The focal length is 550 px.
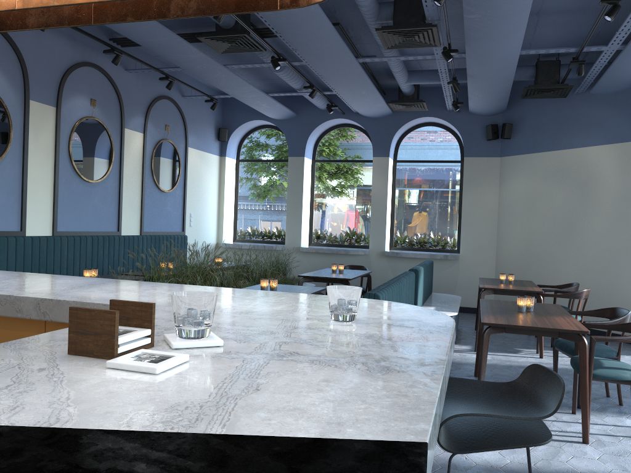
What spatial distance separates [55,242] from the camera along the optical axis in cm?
649

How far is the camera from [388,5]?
5.68 meters

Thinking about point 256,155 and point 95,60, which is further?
point 256,155

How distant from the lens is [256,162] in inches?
435

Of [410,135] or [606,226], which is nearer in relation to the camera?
[606,226]

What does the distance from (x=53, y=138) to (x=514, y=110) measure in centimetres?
693

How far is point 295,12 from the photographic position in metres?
5.12

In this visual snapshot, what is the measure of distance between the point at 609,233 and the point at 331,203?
4.89 m

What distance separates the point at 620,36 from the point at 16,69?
6434 millimetres

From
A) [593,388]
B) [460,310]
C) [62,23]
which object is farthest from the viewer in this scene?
[460,310]

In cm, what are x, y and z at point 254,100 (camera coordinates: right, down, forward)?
(-98, -220, 882)

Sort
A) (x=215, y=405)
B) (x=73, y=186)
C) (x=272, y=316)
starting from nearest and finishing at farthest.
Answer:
(x=215, y=405) → (x=272, y=316) → (x=73, y=186)

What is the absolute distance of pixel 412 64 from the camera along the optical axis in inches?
327

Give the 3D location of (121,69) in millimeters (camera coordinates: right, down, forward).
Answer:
(-2718, -2338, 7664)

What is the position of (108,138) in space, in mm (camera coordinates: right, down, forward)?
(-2819, -1328, 7428)

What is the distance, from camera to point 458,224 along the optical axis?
9.90 meters

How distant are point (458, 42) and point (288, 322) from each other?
6.61 metres

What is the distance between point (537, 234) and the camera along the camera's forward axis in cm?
854

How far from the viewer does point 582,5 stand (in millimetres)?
5930

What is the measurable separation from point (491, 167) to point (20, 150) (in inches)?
278

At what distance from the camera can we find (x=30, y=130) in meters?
6.16

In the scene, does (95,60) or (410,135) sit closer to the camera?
(95,60)

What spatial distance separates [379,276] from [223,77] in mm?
4429
